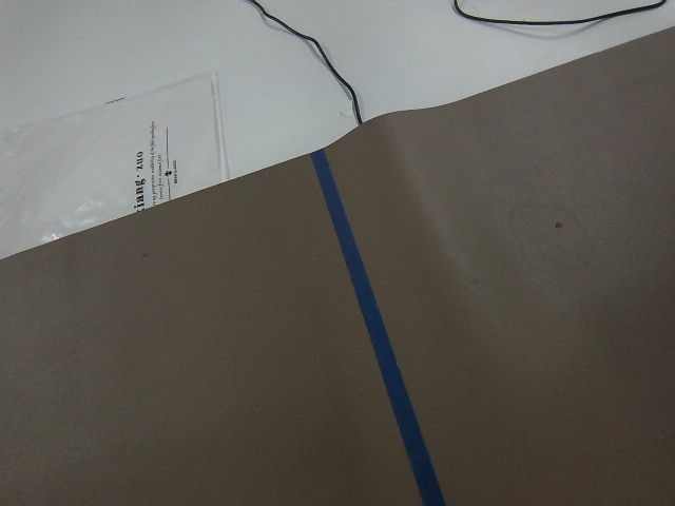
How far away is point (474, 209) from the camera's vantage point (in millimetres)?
303

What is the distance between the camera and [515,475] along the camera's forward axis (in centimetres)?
23.2

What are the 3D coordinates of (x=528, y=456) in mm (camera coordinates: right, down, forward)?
(91, 96, 235)

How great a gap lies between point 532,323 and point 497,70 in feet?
1.07

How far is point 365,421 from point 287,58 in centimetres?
44.1

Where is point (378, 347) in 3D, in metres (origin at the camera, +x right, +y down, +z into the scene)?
(0.022, 0.051, 0.273)

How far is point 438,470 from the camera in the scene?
24.0cm

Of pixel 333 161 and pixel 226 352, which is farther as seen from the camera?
pixel 333 161

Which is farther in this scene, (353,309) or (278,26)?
(278,26)

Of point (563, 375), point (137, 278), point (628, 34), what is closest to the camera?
point (563, 375)

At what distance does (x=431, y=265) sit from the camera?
291 mm

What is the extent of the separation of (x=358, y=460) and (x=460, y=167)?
0.19m

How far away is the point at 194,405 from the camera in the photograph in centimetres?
28.0

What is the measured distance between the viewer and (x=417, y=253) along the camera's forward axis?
0.971ft

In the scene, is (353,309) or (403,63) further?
(403,63)

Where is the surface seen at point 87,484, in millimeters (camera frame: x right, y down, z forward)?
(-139, 126, 270)

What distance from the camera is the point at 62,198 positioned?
518mm

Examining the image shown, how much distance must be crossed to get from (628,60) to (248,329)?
0.31m

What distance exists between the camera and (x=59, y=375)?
30.5cm

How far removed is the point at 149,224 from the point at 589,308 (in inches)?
11.26

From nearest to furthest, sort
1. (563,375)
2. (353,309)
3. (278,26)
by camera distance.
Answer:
(563,375) < (353,309) < (278,26)

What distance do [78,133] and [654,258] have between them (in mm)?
574

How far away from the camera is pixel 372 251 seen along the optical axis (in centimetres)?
30.3
